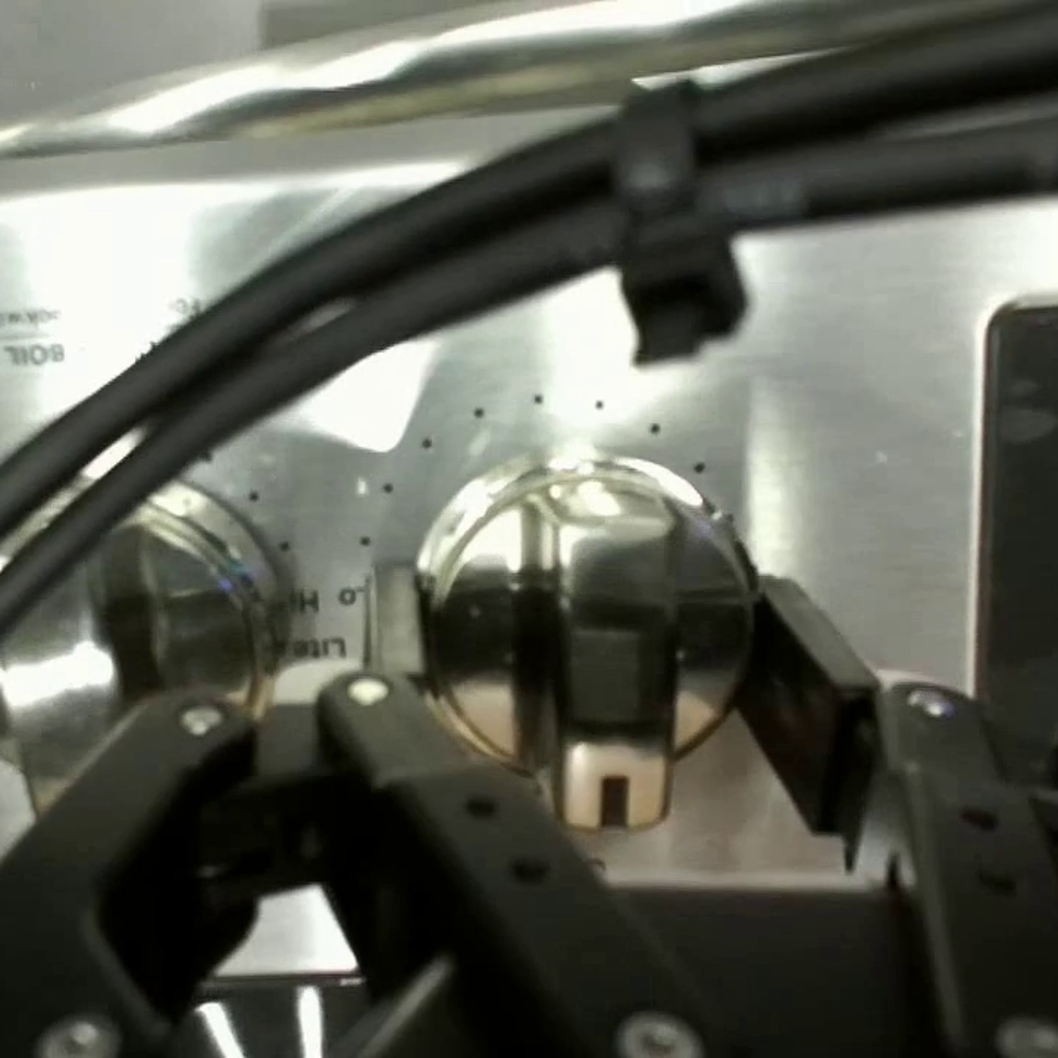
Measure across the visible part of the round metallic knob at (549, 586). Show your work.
True span ≈ 5.0 cm
Endpoints: (451, 502), (712, 725)
Apparent span = sqrt((712 - 451)^2 + (725 - 502)^2) = 343 px
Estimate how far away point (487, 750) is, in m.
0.159
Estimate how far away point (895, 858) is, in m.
0.106
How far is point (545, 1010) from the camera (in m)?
0.075
